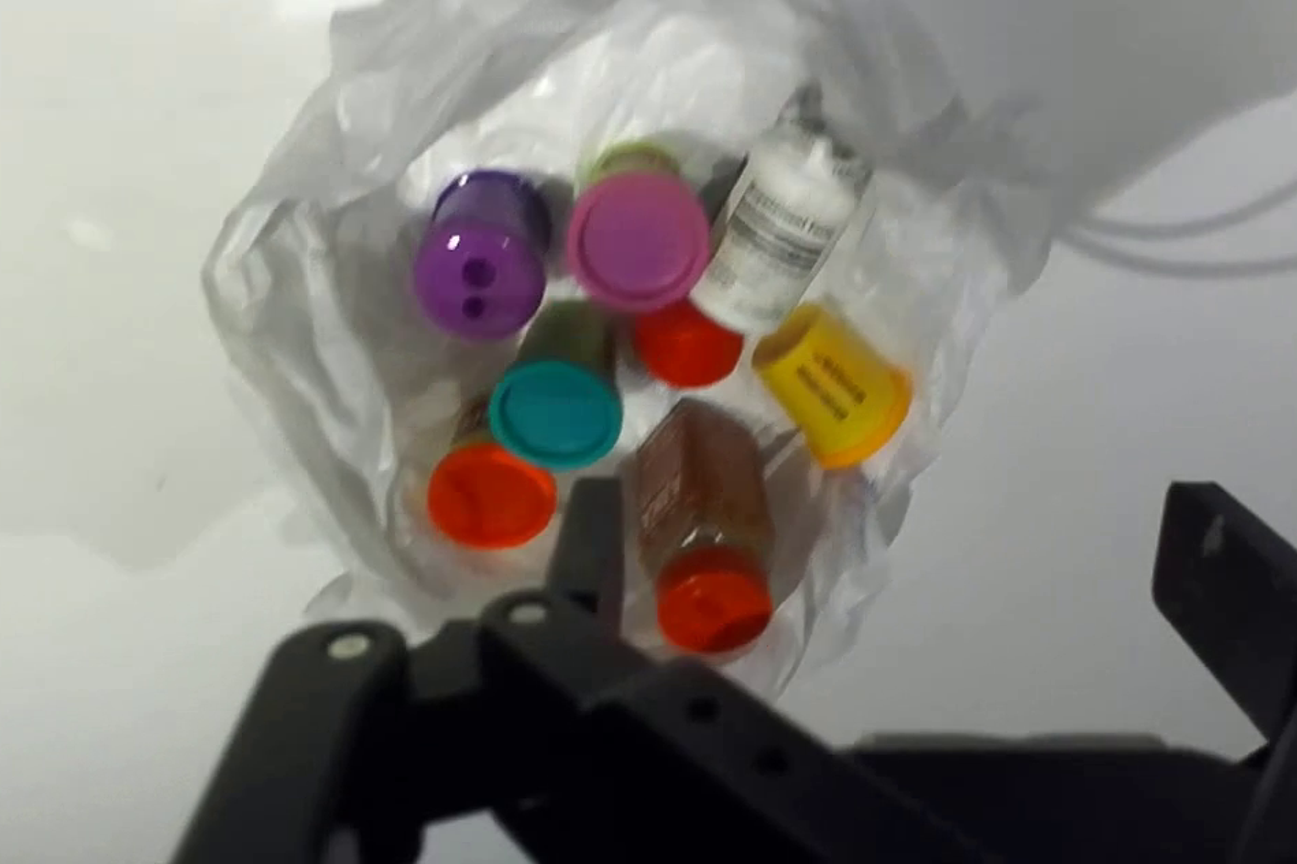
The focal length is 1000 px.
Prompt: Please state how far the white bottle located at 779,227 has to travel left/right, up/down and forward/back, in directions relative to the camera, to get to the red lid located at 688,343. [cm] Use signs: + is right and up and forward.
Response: (-3.4, -4.1, +3.2)

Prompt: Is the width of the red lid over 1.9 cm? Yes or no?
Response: Yes.

